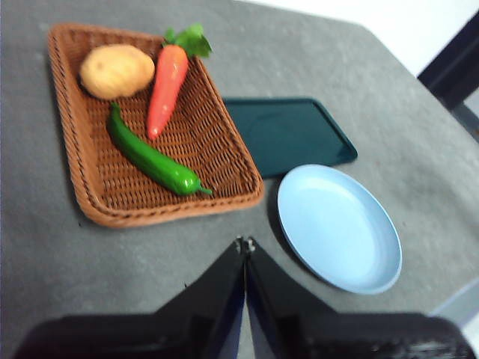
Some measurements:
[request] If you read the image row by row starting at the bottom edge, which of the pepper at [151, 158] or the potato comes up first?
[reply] the pepper
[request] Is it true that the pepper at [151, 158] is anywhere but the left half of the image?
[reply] no
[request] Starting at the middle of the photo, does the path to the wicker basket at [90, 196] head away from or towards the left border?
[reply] towards
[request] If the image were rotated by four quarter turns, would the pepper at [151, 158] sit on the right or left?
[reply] left
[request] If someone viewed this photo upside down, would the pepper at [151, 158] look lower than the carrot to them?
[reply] no
